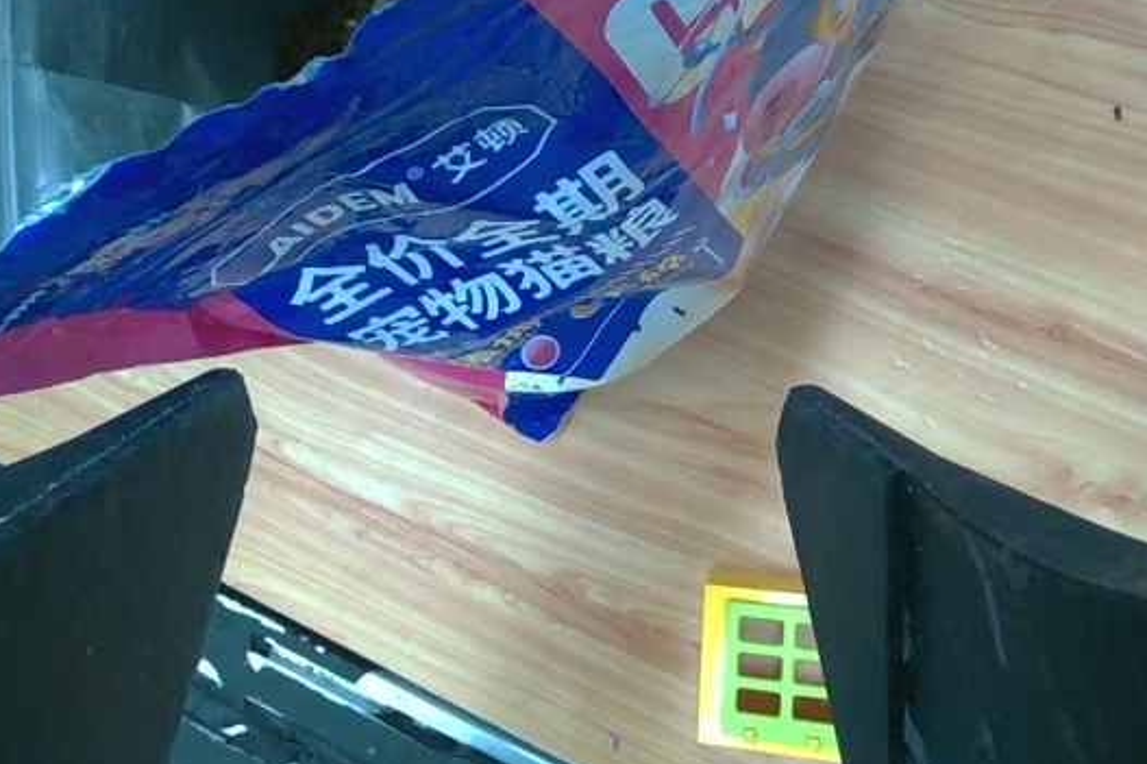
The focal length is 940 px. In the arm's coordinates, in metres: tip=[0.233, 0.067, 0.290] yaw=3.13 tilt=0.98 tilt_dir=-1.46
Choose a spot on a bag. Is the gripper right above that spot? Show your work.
Bag: at (506, 203)
Spot straight below the gripper: (659, 378)
Offset right in the image ≈ -0.007 m
Offset up in the image ≈ 0.037 m
Image right, in the arm's axes = (cos(yaw), sin(yaw)) = (cos(3.13), sin(3.13)) = (-1.000, 0.012)
Image up, in the arm's axes = (-sin(yaw), cos(yaw)) = (-0.012, -1.000)
Move = offset right * image right + offset up * image up = -0.007 * (-1.000, 0.012) + 0.037 * (-0.012, -1.000) = (0.007, -0.037) m
Goal = tip + move = (0.233, 0.067) + (0.007, -0.037) = (0.240, 0.030) m
Length of the move = sqrt(0.007^2 + (-0.037)^2) = 0.038 m
Lined up (within 0.02 m)? 0.038 >= 0.02, so no
